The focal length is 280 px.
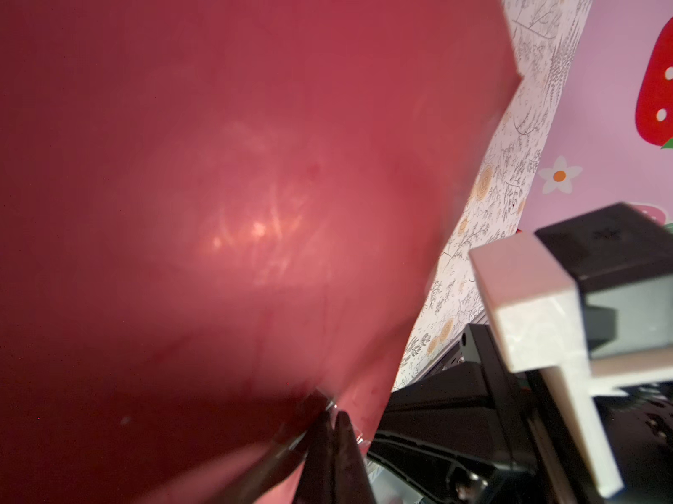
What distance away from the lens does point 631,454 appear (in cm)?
11.0

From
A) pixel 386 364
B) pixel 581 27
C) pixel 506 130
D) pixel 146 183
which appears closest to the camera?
pixel 146 183

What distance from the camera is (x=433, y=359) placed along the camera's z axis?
1.395 ft

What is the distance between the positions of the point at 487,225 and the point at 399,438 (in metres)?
0.356

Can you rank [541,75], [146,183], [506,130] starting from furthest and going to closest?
[541,75], [506,130], [146,183]

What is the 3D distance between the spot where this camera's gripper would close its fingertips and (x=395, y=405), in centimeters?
5.5

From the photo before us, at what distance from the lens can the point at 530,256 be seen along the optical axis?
0.270 feet

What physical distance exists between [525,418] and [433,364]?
1.074 ft

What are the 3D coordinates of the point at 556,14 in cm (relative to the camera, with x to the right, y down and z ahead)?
(25.0, -25.1, 33.5)

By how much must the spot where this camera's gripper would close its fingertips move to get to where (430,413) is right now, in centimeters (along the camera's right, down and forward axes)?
(4.5, 1.5, 3.6)

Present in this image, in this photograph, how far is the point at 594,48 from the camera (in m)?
0.470

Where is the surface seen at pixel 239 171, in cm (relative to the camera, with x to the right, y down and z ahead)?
(-1.5, -1.1, 4.3)

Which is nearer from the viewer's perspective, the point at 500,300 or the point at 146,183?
the point at 146,183

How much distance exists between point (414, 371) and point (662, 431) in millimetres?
275

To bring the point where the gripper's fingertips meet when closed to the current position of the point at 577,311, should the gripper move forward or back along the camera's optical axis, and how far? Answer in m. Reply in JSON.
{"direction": "back", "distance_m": 0.021}

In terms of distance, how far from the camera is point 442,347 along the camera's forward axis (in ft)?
1.436

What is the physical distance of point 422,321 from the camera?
34.0 centimetres

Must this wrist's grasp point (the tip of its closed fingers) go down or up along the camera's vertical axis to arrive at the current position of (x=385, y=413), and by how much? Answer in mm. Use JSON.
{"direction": "down", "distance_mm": 19}

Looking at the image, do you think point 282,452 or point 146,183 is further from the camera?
point 282,452

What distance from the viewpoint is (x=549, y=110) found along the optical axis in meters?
0.447

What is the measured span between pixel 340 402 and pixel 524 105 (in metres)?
0.411

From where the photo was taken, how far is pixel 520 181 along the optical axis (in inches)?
18.06

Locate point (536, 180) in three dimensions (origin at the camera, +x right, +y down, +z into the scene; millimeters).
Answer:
(390, -129, 559)

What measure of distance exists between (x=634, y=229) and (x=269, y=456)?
111mm

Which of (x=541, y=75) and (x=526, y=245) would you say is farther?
(x=541, y=75)

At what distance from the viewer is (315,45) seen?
4.4 centimetres
